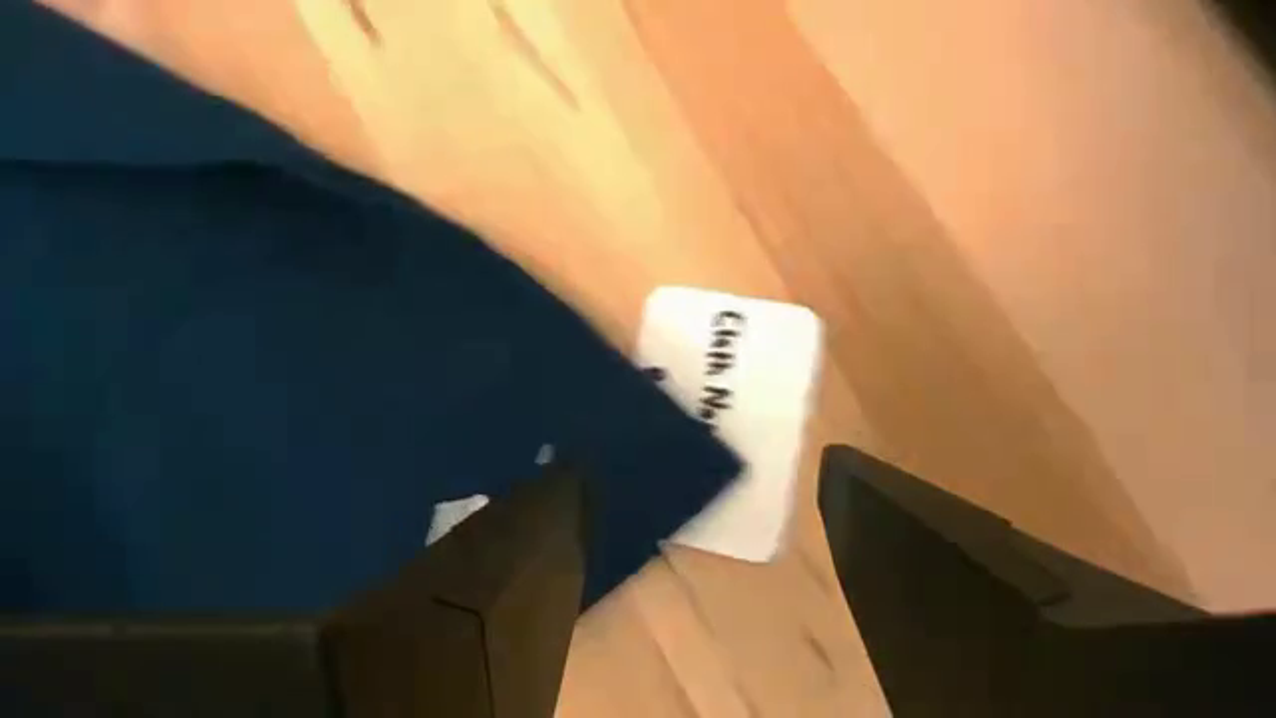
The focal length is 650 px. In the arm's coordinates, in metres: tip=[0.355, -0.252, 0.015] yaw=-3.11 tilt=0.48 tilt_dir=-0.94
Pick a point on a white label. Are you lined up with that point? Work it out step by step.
White label: pixel (738, 417)
Where the gripper would land: (724, 464)
Offset right in the picture ≈ 0.002 m
Offset up in the picture ≈ 0.009 m
Picture right, in the arm's axes = (cos(yaw), sin(yaw)) = (cos(-3.11), sin(-3.11)) = (-1.000, -0.032)
Picture up, in the arm's axes = (-sin(yaw), cos(yaw)) = (0.032, -1.000)
Move = offset right * picture right + offset up * picture up = 0.002 * (-1.000, -0.032) + 0.009 * (0.032, -1.000) = (-0.002, -0.009) m
Target = tip + move = (0.355, -0.252) + (-0.002, -0.009) = (0.353, -0.261) m
Distance to move = sqrt((-0.002)^2 + (-0.009)^2) = 0.009 m
Lined up (within 0.02 m)? 0.009 < 0.02, so yes
